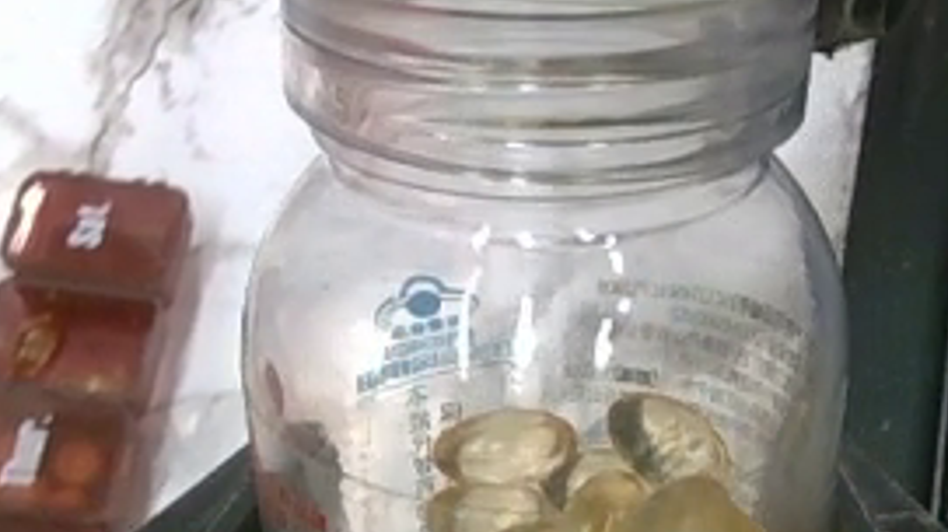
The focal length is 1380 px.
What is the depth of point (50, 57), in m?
0.367
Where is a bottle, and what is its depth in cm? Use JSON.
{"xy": [543, 320], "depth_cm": 9.6}
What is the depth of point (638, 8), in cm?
8.7
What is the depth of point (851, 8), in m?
0.098
